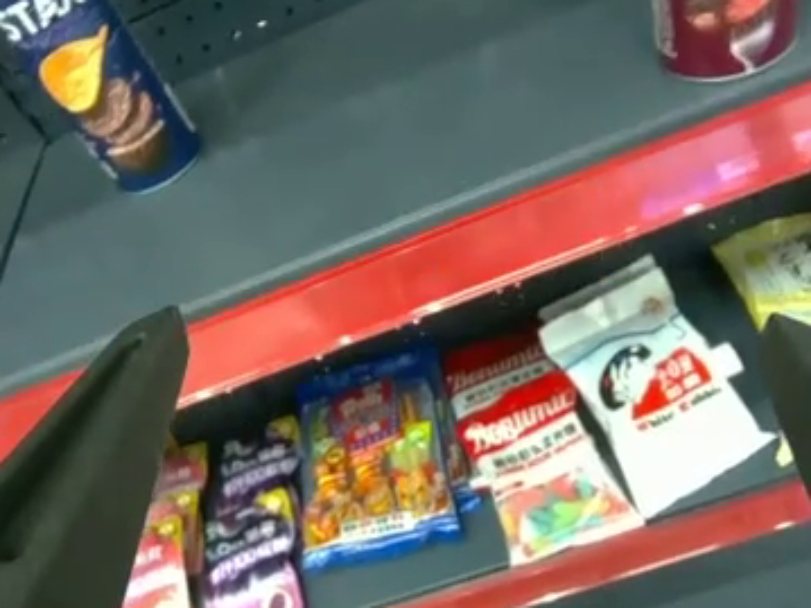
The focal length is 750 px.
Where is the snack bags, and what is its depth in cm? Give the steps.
Location: (376, 448)
Opposite edges: (305, 471), (453, 441)
Size in the image = sqrt((453 - 305)**2 + (471 - 441)**2) = 151 px
True size ~ 16.0 cm
Distance = focal length * true size / size in the image = 750 * 16.0 / 151 = 79.5 cm
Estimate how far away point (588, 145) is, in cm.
36.1
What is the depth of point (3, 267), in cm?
52.0
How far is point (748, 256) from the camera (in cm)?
78.5
